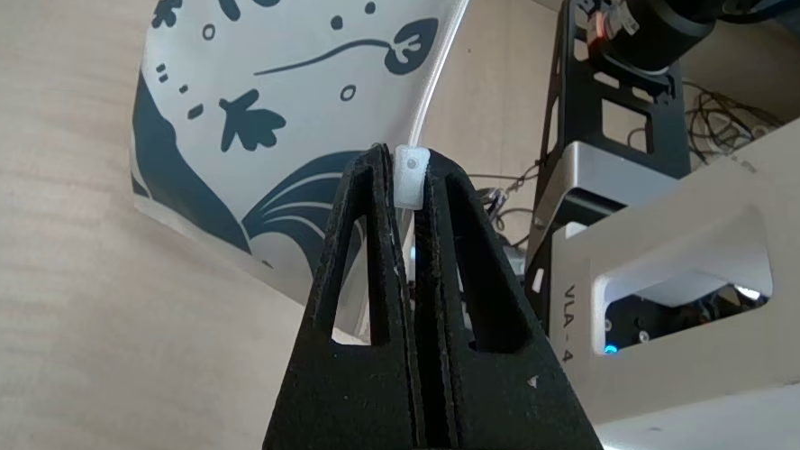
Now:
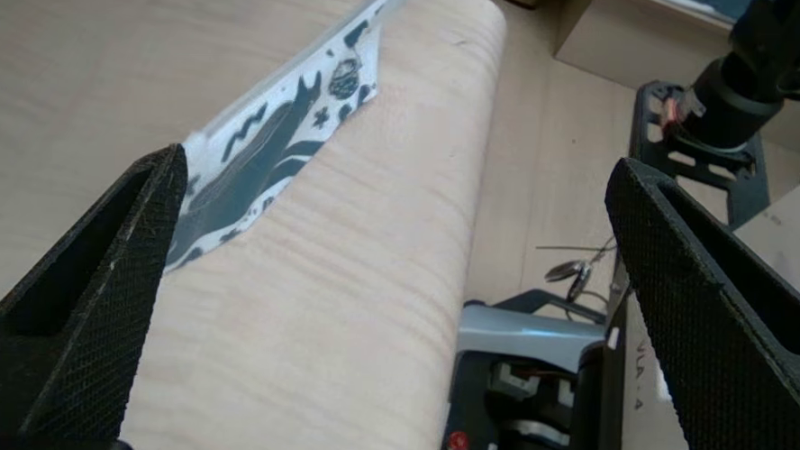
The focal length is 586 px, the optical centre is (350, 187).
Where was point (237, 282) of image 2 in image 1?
[87, 287]
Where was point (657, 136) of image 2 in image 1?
[583, 54]
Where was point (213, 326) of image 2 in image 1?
[48, 363]
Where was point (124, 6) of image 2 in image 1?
out of view
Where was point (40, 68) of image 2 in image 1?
out of view
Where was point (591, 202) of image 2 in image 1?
[484, 115]
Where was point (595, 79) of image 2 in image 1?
out of view
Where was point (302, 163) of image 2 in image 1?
hidden
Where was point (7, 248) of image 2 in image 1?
out of view
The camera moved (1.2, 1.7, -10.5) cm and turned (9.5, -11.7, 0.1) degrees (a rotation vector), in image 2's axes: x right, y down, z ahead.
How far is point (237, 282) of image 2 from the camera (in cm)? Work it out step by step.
Match in image 1: (87, 287)
Lens distortion: small
Corrected for the turn = (87, 287) rotated by (-9.5, 11.7, -0.1) degrees = (213, 381)
Parallax in y = 381 - 282 = 99 px
Pixels from centre = 381 - 187 = 194 px
Depth = (focal length * move down - pixels from centre * move ahead) / parallax = (586 * 1.7 - 194 * (-10.5)) / 99 = (996.2 - (-2037)) / 99 = 3033.2 / 99 = 30.6 cm
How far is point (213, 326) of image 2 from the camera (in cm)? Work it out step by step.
Match in image 1: (48, 363)
Lens distortion: small
Corrected for the turn = (48, 363) rotated by (-9.5, 11.7, -0.1) degrees = (174, 457)
Parallax in y = 457 - 326 = 131 px
Pixels from centre = 457 - 187 = 270 px
Depth = (focal length * move down - pixels from centre * move ahead) / parallax = (586 * 1.7 - 270 * (-10.5)) / 131 = (996.2 - (-2835)) / 131 = 3831.2 / 131 = 29.2 cm
